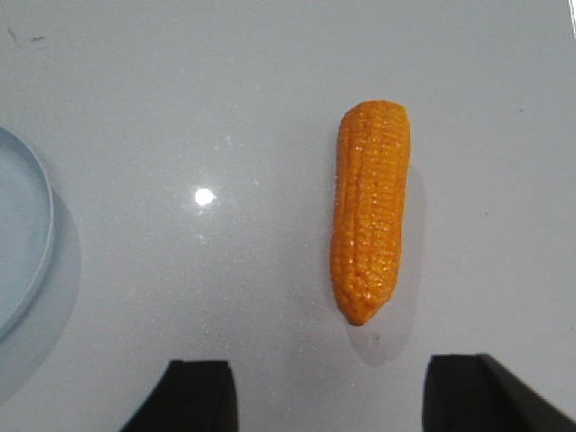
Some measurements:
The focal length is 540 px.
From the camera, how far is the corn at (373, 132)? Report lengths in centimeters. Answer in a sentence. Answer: The corn at (373, 132) lies at roughly 30.8 cm from the camera.
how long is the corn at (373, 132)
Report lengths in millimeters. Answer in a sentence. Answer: The length of the corn at (373, 132) is about 131 mm.
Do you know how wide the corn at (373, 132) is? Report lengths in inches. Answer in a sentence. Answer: The span of the corn at (373, 132) from edge to edge is 1.5 in.
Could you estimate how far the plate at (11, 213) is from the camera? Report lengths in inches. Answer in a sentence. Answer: The distance between the lens and the plate at (11, 213) is 13.4 in.
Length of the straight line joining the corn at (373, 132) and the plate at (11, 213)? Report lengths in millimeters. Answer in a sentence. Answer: The segment joining the corn at (373, 132) and the plate at (11, 213) has a length of 229 mm.
